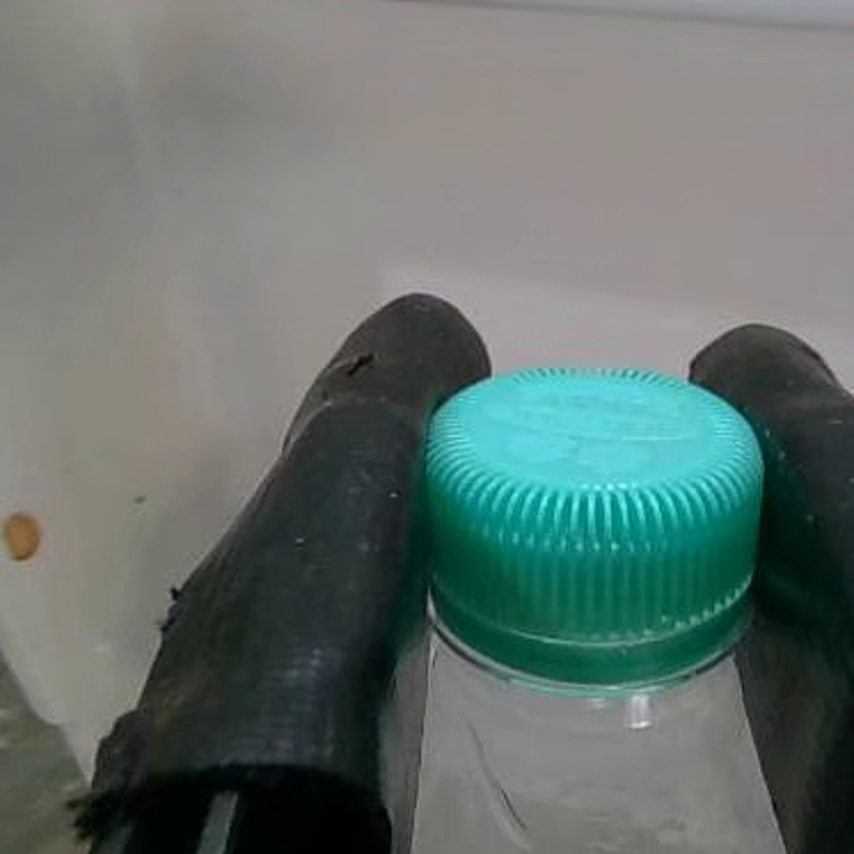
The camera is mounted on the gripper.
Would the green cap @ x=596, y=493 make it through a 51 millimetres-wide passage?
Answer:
yes
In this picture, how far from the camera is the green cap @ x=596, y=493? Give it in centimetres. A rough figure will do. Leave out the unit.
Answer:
7
